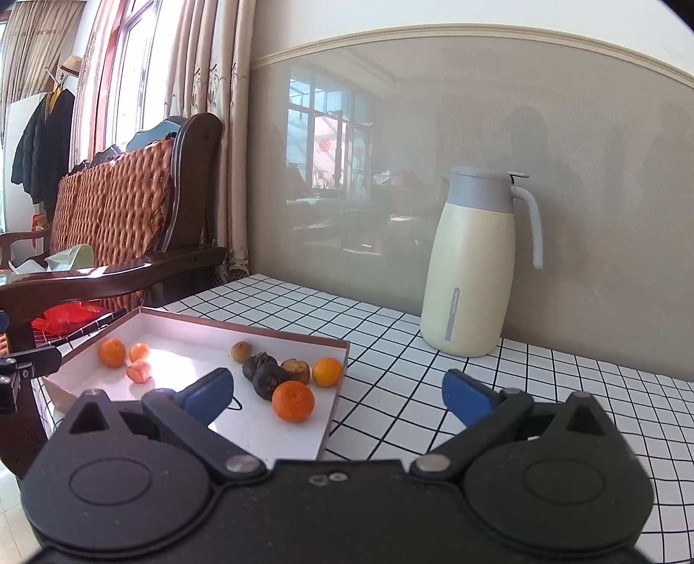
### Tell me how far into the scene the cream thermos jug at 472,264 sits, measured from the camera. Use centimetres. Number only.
41.4

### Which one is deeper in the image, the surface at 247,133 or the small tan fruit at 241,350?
surface at 247,133

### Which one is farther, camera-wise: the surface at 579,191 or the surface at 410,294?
surface at 410,294

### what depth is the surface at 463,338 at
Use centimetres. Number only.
44.3

